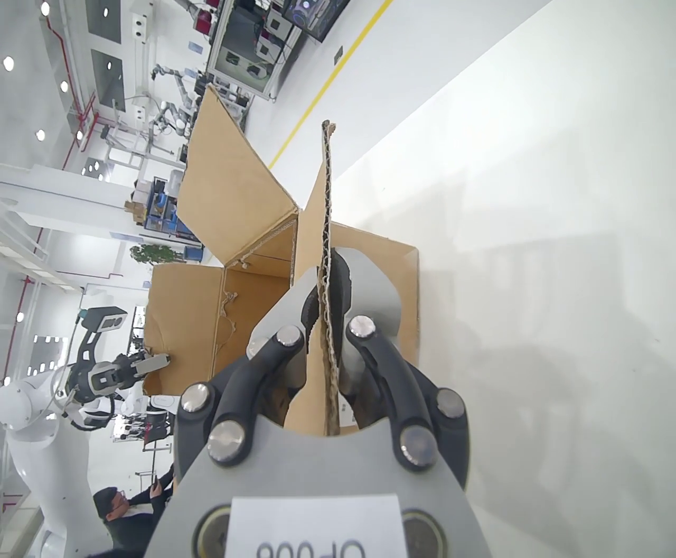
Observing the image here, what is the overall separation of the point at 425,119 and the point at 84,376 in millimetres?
631

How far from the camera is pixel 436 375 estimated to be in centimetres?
25.1

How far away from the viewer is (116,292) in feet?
20.126

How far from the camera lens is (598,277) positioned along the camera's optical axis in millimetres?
158

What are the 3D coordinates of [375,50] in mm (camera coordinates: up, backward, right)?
(1364, -1514, 302)

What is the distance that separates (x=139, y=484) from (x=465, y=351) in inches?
293.89

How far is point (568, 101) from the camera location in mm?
181

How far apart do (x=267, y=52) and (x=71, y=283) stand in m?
6.887

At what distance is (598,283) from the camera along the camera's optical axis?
0.158m

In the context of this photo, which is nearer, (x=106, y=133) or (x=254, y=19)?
(x=254, y=19)

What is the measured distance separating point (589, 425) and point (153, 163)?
22.783 ft

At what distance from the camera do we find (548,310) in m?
0.181

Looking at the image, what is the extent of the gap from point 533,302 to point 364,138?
1.518 metres

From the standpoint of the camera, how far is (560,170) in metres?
0.184

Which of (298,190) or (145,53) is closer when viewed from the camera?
(298,190)

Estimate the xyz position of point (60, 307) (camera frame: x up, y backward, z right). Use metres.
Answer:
(-0.926, -5.795, -6.439)

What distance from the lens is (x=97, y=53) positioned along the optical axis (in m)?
4.883

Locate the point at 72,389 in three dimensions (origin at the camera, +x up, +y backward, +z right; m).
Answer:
(-0.192, -0.377, -0.405)

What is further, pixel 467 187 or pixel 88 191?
pixel 88 191

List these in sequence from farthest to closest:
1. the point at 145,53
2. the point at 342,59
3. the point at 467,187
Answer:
the point at 145,53
the point at 342,59
the point at 467,187

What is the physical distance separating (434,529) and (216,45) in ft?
12.735

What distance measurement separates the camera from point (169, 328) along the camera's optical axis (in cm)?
40.1

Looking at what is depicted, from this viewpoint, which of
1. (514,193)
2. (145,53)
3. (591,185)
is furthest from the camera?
(145,53)
